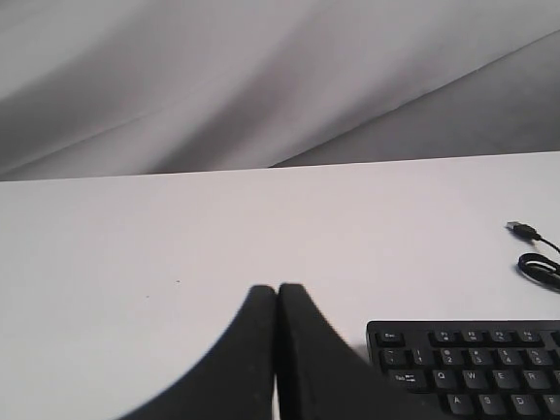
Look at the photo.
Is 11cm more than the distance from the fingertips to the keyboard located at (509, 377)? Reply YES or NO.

NO

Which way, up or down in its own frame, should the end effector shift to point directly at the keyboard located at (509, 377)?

down

